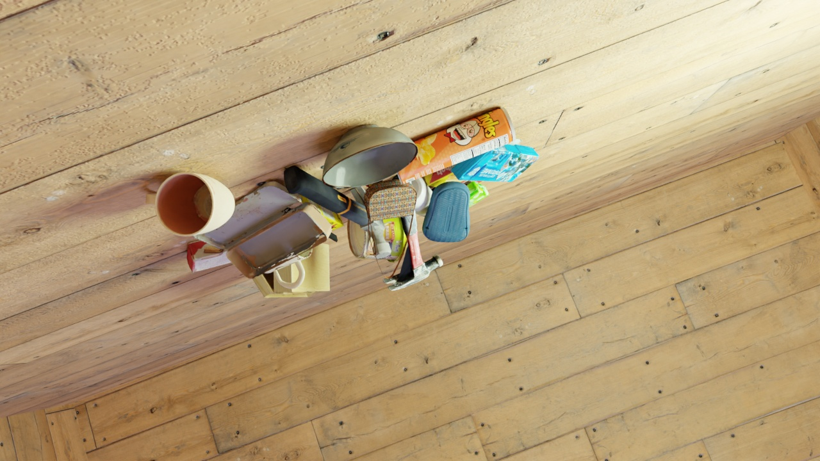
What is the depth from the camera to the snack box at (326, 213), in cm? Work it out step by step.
Edge pixels: (299, 195), (336, 229)
Actual size across the line of sight ≈ 9.6 cm
Size in the image = √((336 − 299)² + (229 − 195)²) = 50 px
Focal length ≈ 590 px
Distance from the camera = focal length × actual size / size in the image = 590 × 9.6 / 50 = 113.3 cm
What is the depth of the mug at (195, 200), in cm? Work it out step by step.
Edge pixels: (154, 203), (235, 203)
Actual size across the line of sight ≈ 11.3 cm
Size in the image = 235 − 154 = 81 px
Distance from the camera = focal length × actual size / size in the image = 590 × 11.3 / 81 = 82.3 cm
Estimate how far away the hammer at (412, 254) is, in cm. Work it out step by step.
Edge pixels: (421, 178), (392, 291)
Actual size across the line of sight ≈ 23.9 cm
Size in the image = √((421 − 392)² + (291 − 178)²) = 117 px
Distance from the camera = focal length × actual size / size in the image = 590 × 23.9 / 117 = 120.5 cm
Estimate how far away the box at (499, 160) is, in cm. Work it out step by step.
Edge pixels: (457, 179), (534, 149)
Actual size across the line of sight ≈ 16.3 cm
Size in the image = √((534 − 457)² + (179 − 149)²) = 83 px
Distance from the camera = focal length × actual size / size in the image = 590 × 16.3 / 83 = 115.9 cm
